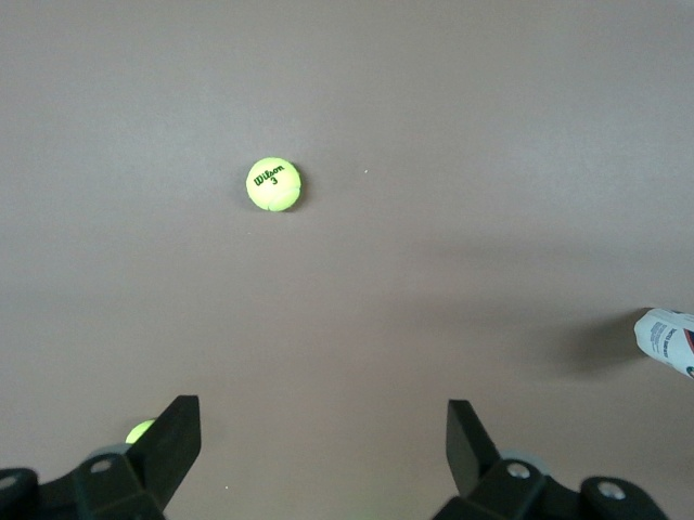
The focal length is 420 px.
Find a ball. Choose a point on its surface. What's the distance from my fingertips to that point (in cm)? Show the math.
Where the fingertips would meet: pixel (324, 423), depth: about 16.4 cm
Ball: pixel (273, 183), depth: about 52.1 cm
Ahead = object depth - fingertip depth = 52.1 - 16.4 = 35.7 cm
Right of the fingertips: about -8.5 cm
Down from the fingertips: about -16.3 cm
Total distance = sqrt(ahead^2 + right^2 + down^2) = sqrt(35.7^2 + (-8.5)^2 + (-16.3)^2) = 40.2 cm
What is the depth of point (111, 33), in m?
0.547
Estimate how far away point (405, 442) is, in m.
0.640
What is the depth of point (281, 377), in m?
0.625
